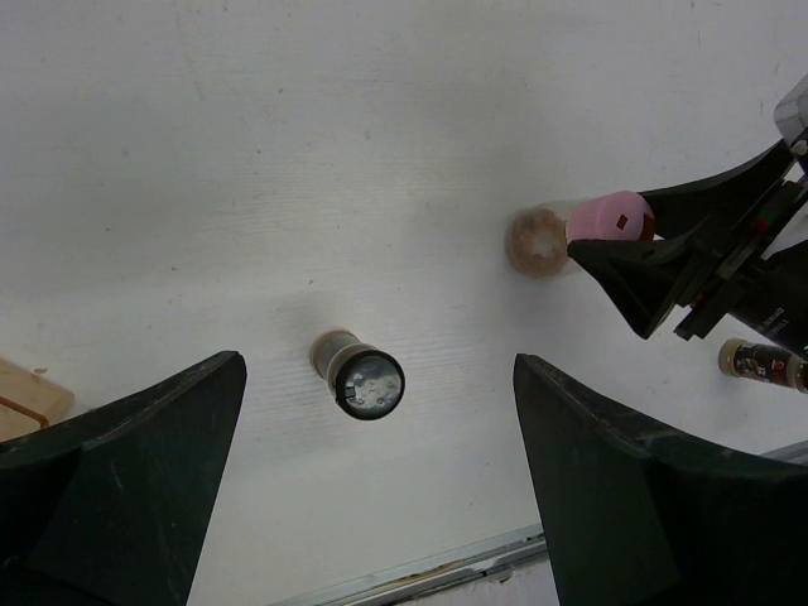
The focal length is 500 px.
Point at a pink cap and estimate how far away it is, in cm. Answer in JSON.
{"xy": [621, 215], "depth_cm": 32.4}
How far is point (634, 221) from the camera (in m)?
0.326
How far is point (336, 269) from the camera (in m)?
0.375
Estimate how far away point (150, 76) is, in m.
0.325
